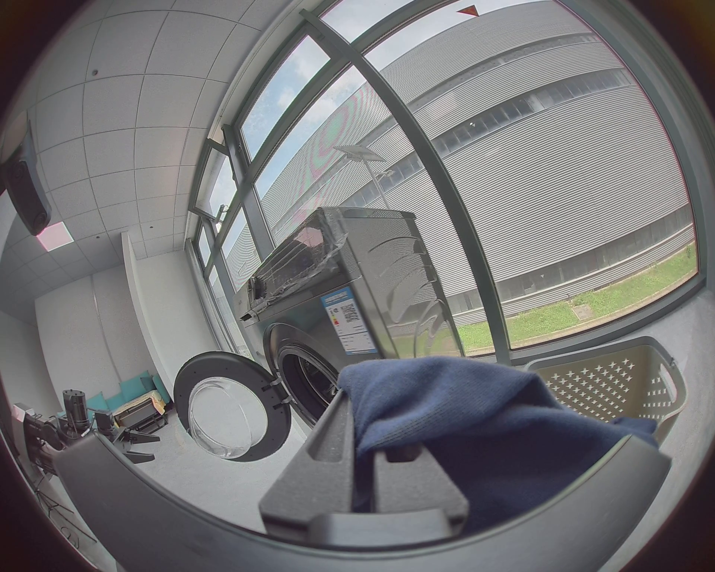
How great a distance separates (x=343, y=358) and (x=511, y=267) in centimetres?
87.8

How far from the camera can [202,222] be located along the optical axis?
2.542 meters

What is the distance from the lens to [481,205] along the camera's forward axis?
2.445 ft

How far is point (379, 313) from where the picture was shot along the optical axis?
0.294 m

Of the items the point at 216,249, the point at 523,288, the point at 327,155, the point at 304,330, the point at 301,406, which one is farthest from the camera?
the point at 216,249

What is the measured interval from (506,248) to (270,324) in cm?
98.7

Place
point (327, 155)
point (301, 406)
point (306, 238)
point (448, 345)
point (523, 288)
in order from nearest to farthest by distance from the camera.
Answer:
1. point (306, 238)
2. point (448, 345)
3. point (301, 406)
4. point (523, 288)
5. point (327, 155)

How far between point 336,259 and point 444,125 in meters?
0.924

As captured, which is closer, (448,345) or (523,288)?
(448,345)

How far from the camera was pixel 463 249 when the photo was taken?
28.72 inches

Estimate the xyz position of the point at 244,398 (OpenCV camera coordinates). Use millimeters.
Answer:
(-379, 381, 530)

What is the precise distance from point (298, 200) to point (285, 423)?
1.424m

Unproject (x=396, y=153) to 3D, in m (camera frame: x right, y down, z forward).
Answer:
(0.196, -0.671, 0.863)

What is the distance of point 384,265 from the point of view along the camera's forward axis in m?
0.345

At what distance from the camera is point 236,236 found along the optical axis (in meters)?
2.159

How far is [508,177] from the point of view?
63.4 centimetres

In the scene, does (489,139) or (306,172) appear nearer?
(489,139)

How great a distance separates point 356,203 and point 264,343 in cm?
89.8

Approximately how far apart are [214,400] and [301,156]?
1.554m

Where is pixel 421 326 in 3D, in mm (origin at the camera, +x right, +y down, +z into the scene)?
(132, 87, 387)

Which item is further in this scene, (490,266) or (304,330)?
(490,266)

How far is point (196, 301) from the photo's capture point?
3202 millimetres

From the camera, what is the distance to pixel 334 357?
1.159 feet
